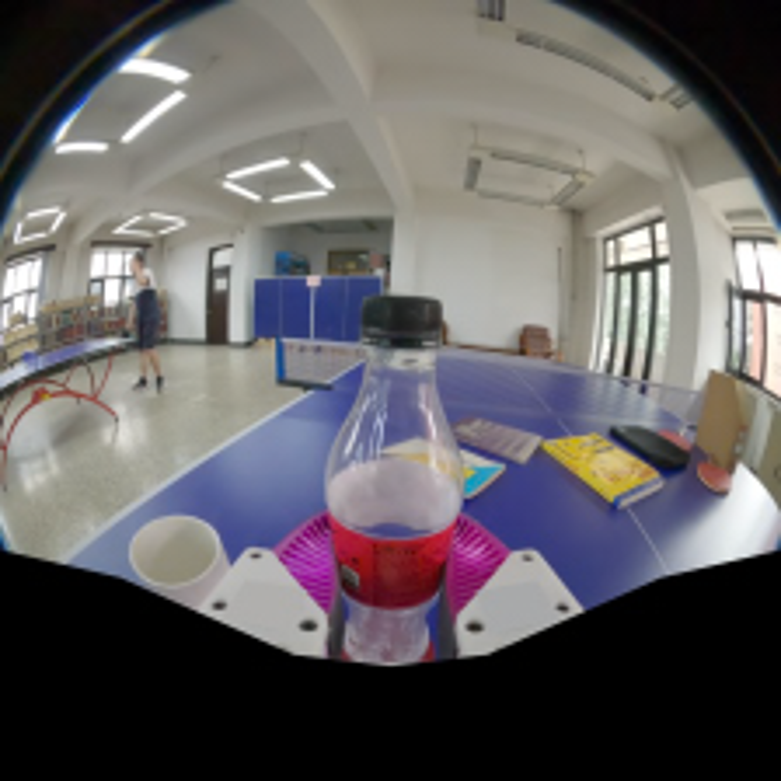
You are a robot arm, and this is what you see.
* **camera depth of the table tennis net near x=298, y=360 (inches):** 39
